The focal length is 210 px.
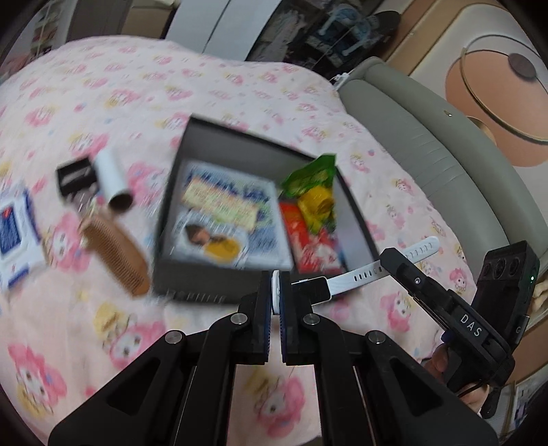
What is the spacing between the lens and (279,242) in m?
0.303

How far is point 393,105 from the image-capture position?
881 mm

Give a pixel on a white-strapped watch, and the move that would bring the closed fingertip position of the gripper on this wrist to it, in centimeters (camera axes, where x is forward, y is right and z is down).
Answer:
(359, 274), offset (3.7, 7.6, 1.0)

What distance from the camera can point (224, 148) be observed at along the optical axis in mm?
322

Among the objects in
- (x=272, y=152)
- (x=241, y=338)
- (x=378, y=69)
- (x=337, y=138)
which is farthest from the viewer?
(x=378, y=69)

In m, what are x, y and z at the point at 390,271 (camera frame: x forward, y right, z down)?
(0.151, 0.098, 0.039)

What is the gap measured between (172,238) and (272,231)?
147mm

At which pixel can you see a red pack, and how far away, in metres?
(315, 240), 0.338 metres

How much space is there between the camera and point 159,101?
1.347ft

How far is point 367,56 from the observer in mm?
1101

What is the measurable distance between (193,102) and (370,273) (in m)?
0.559

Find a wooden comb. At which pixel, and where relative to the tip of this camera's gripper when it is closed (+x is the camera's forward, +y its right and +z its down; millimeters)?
(116,254), offset (65, -183, 1)

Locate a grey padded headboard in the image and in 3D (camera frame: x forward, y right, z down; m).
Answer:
[445, 164], at (0.623, 0.711, -0.242)

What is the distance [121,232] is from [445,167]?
100.9cm

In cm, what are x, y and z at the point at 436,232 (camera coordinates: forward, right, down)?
(50.2, 50.4, 2.7)

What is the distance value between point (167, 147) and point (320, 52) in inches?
79.53

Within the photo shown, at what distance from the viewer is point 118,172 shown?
0.228 metres

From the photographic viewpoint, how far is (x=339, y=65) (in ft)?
5.224

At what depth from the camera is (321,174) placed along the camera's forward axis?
1.194 ft

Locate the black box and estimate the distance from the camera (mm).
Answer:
(191, 288), 194 mm

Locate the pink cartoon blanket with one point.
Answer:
[102, 322]

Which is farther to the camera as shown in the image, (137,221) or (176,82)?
(176,82)

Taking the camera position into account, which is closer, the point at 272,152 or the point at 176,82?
the point at 272,152
